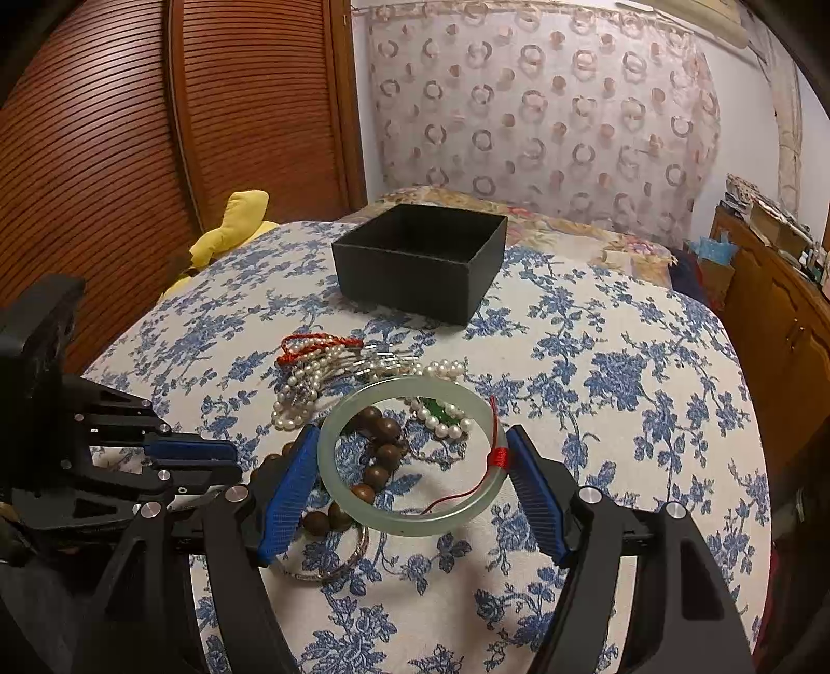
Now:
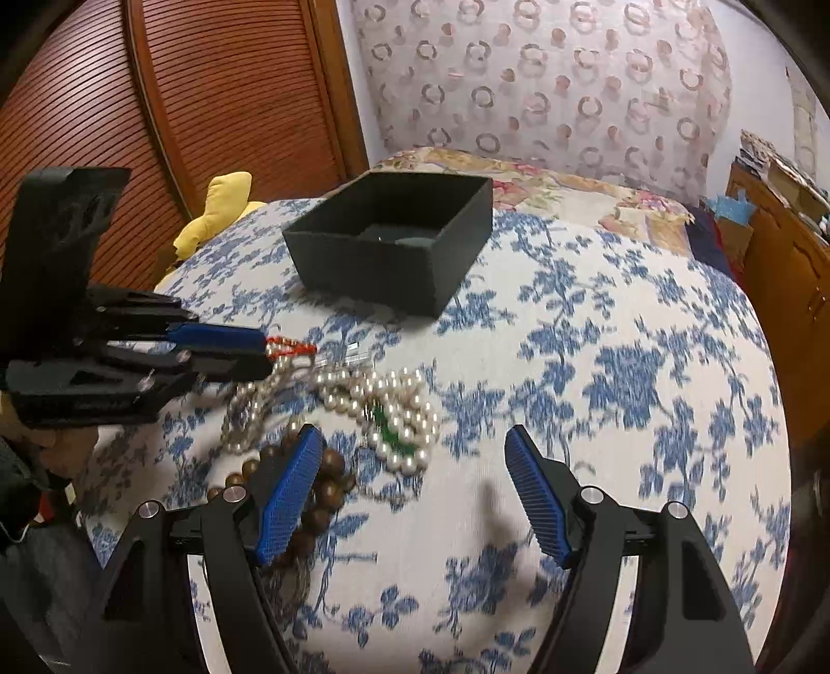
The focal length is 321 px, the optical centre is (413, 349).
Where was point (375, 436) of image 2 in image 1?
[424, 411]
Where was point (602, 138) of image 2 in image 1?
[592, 184]
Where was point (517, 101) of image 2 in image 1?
[515, 146]
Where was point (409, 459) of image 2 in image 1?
[455, 427]
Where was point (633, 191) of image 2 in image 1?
[619, 235]
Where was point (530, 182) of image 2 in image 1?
[524, 225]
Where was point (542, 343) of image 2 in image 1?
[550, 348]
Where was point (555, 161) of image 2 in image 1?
[547, 205]
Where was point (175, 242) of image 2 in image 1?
[191, 249]
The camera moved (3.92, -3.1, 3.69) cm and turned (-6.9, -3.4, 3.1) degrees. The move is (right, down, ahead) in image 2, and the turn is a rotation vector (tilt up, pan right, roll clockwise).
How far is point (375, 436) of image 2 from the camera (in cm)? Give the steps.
In image 1: (424, 411)
Lens distortion: small
With the camera's turn undone = (424, 411) rotated by (6.9, 3.4, -3.1) degrees = (445, 371)
Parallax in x = 445 - 375 = 70 px
Pixels from centre = 445 - 413 = 32 px
Depth = (focal length · move right - pixels from centre · move ahead) / parallax = (321 · 3.92 - 32 · 3.69) / 70 = (1258.32 - 118.08) / 70 = 1140.24 / 70 = 16.3 cm
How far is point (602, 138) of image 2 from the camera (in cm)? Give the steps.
In image 1: (592, 184)
Lens distortion: too large to triangulate
Depth ≈ 131.4 cm
